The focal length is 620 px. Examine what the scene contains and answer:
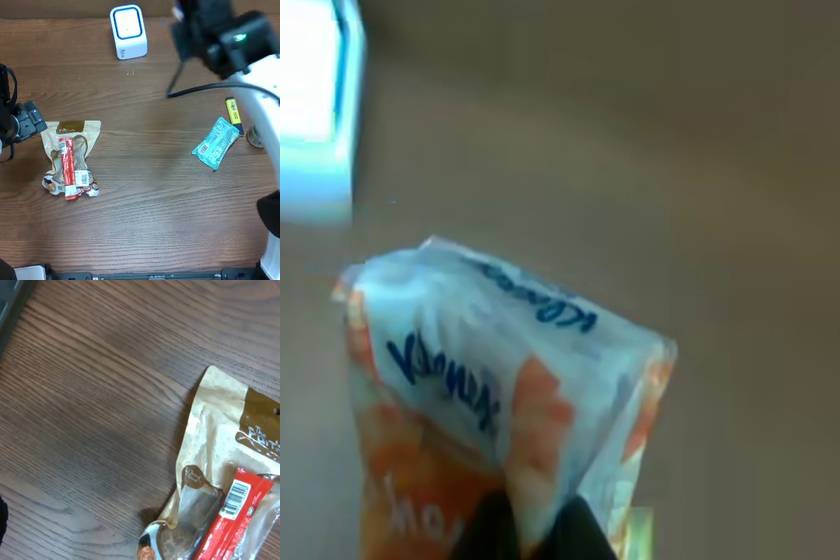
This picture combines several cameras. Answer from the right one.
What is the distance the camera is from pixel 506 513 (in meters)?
0.084

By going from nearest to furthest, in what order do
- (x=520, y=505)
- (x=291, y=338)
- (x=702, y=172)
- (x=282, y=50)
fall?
1. (x=520, y=505)
2. (x=282, y=50)
3. (x=291, y=338)
4. (x=702, y=172)

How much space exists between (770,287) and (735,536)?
0.185 m

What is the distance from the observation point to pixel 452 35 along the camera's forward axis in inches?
18.62

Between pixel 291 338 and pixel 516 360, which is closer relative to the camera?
pixel 516 360

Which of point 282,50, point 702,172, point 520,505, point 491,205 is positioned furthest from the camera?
point 702,172

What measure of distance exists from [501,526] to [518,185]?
38.7cm

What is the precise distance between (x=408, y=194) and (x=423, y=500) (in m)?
0.346

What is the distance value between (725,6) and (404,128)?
0.998 feet

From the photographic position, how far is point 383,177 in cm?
42.9

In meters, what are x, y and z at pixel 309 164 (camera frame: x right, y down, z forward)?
(-0.149, -0.069, 0.364)

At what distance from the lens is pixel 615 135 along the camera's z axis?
1.586ft

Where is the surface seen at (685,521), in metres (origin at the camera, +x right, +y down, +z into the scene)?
(0.084, 0.162, 0.410)

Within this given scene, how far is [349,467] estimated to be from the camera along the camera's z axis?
370mm

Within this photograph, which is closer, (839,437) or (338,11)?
(338,11)

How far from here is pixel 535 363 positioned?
9.1 centimetres

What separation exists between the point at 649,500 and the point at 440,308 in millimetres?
349

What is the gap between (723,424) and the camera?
1.432ft

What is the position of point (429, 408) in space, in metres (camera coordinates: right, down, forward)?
(-0.022, 0.022, 0.103)

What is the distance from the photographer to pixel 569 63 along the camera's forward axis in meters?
0.490

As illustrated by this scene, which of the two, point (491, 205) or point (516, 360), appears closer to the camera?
point (516, 360)

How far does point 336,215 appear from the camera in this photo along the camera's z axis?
41.3 cm

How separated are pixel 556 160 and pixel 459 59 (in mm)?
107
